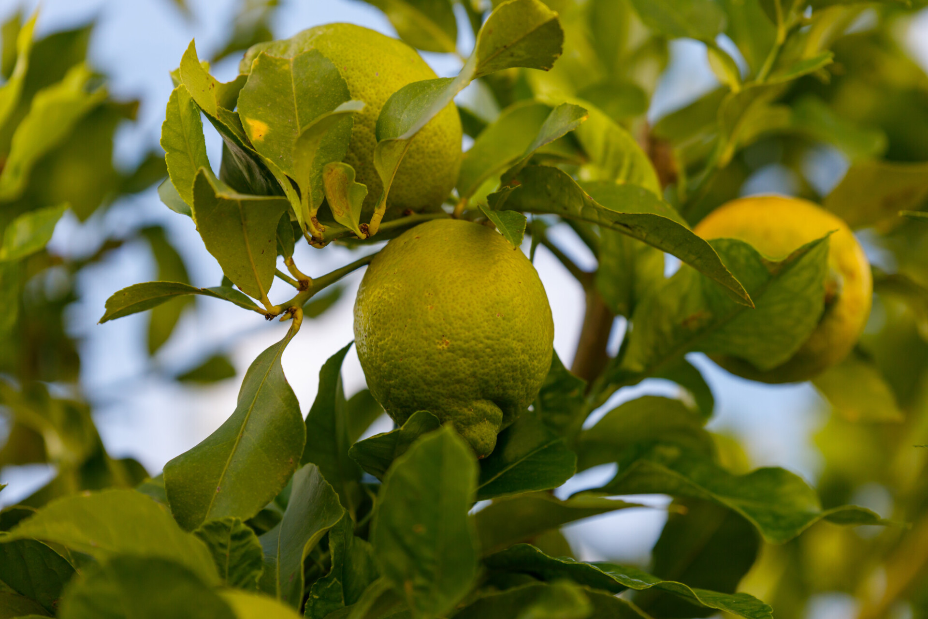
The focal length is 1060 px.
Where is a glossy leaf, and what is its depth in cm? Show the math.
Location: (621, 216)
Edges: (519, 175), (749, 298)
Size in pixels = √((749 - 519)² + (298 - 175)²) = 261 px
True size ≈ 9.2 cm
Distance = focal length × true size / size in pixels = 1060 × 9.2 / 261 = 37.4 cm
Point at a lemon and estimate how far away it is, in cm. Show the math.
Location: (455, 329)
Edges: (416, 227), (496, 442)
Size in pixels = √((496 - 416)² + (442 - 227)²) = 229 px
True size ≈ 7.8 cm
Distance = focal length × true size / size in pixels = 1060 × 7.8 / 229 = 36.1 cm
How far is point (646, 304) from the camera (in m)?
0.462
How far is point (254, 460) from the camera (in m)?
0.358
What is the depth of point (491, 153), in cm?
46.0
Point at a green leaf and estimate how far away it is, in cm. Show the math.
Location: (736, 493)
Edges: (625, 468), (886, 523)
Size in pixels = √((886 - 625)² + (523 - 468)²) = 267 px
True size ≈ 11.0 cm
Distance = focal length × true size / size in pixels = 1060 × 11.0 / 267 = 43.7 cm
